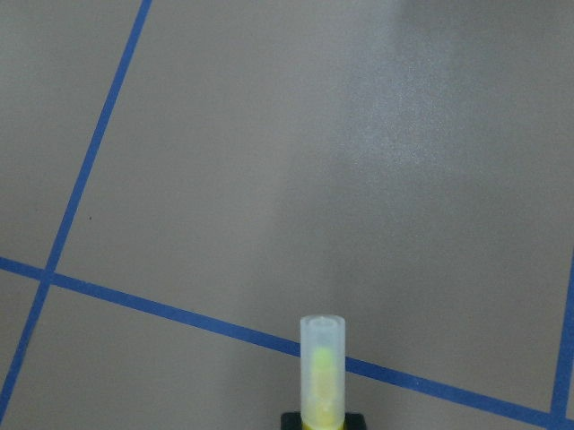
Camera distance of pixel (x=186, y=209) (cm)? 34.6 cm or so.
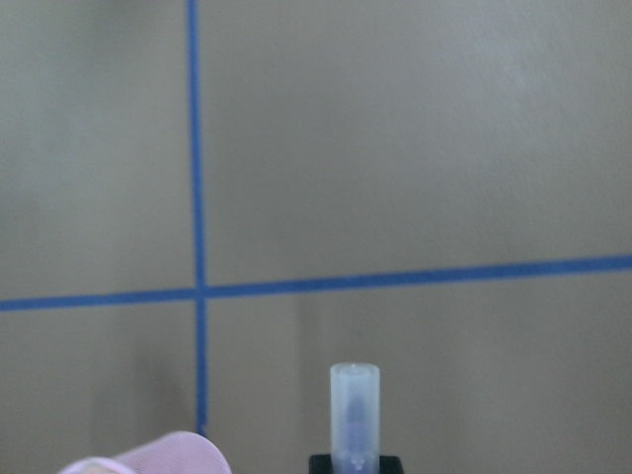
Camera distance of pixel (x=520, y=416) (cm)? 30.0 cm or so.
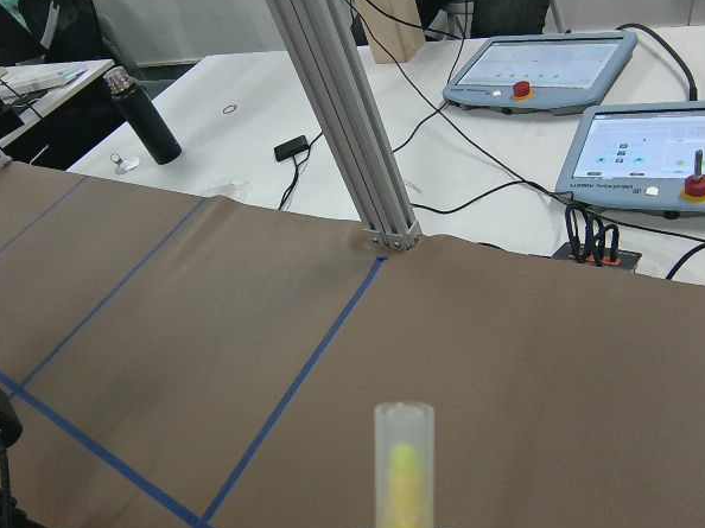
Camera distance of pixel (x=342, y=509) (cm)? 47.7 cm or so.
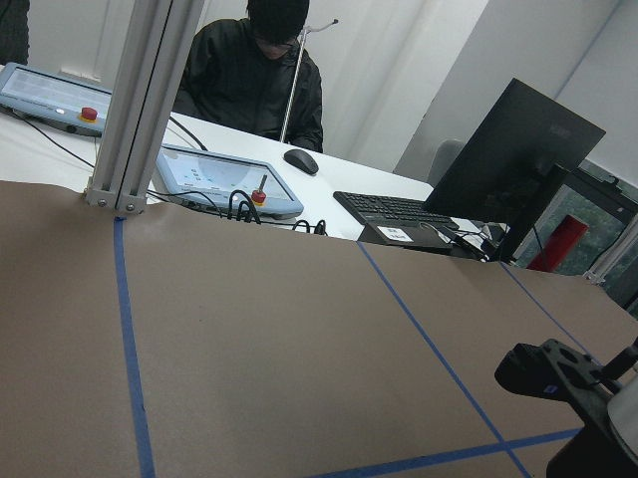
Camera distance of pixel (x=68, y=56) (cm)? 214.3 cm or so.
